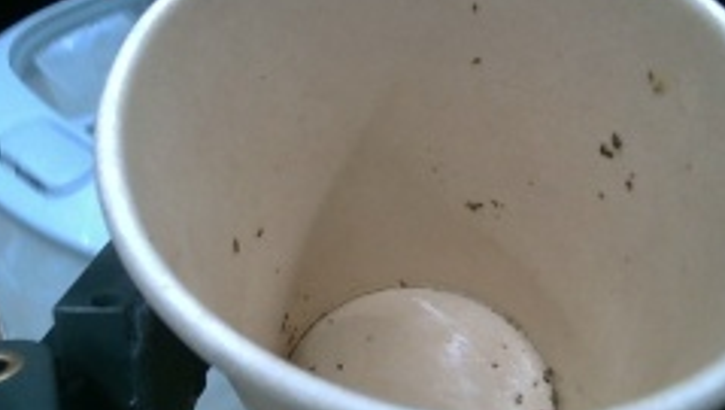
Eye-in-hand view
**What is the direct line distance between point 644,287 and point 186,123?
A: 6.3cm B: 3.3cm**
A

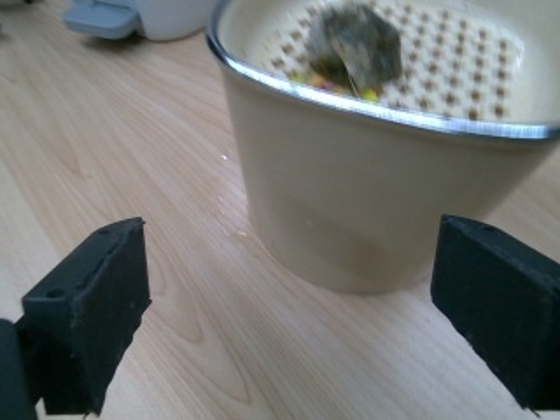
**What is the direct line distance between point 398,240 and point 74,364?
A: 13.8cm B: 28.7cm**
A

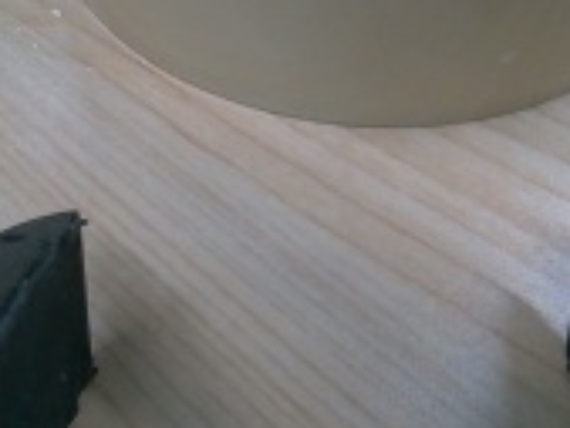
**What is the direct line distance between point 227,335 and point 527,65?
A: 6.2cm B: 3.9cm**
A

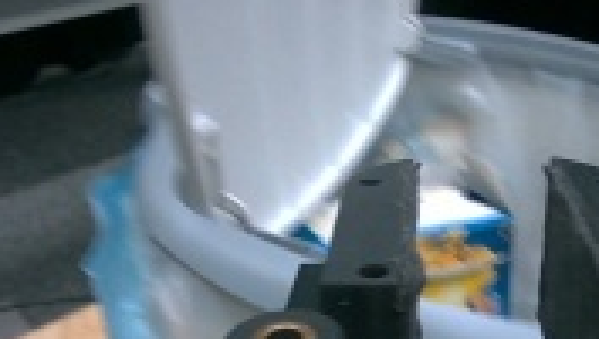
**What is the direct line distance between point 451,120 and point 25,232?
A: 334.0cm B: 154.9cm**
B

